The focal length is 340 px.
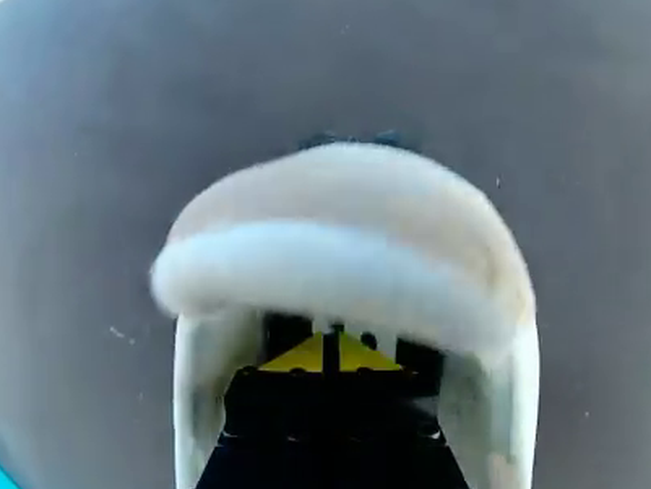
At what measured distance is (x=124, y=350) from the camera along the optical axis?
0.548 feet

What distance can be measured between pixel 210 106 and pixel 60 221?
132 mm

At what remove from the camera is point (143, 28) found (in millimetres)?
175

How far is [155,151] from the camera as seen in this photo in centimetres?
16.7

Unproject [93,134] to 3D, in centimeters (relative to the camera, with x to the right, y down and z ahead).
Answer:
(-15.1, -6.6, 17.6)

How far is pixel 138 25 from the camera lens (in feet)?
0.577

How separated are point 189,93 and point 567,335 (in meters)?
0.232

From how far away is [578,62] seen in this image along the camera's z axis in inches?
5.16

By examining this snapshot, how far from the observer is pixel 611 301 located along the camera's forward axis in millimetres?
127

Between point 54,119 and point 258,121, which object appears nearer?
point 258,121

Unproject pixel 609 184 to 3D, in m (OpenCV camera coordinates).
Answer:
(0.144, -0.025, 0.129)

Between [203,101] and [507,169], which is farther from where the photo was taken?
[203,101]

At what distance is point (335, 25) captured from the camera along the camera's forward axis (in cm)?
15.3

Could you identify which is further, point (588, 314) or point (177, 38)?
point (177, 38)

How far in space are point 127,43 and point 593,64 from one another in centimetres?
29.6

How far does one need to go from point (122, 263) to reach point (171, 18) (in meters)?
0.157

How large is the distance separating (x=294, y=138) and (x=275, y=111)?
0.018 metres

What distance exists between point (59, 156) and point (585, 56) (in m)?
0.343

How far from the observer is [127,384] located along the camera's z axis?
0.167 metres

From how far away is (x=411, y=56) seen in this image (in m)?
0.147

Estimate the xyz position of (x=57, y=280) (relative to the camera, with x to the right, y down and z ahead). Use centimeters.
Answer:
(-17.8, 3.0, 17.8)
